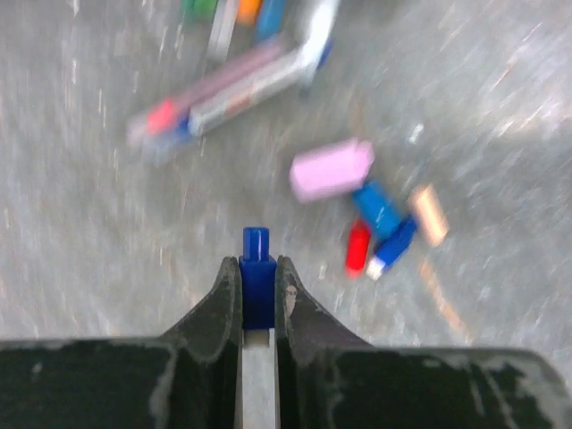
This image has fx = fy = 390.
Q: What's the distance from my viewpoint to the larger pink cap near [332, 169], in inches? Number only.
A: 9
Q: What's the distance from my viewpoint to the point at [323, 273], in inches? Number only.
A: 10
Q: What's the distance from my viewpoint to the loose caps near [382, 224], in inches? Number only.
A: 9
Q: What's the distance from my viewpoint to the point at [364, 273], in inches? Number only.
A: 10
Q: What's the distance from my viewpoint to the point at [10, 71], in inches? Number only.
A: 11
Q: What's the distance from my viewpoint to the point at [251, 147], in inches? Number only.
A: 10
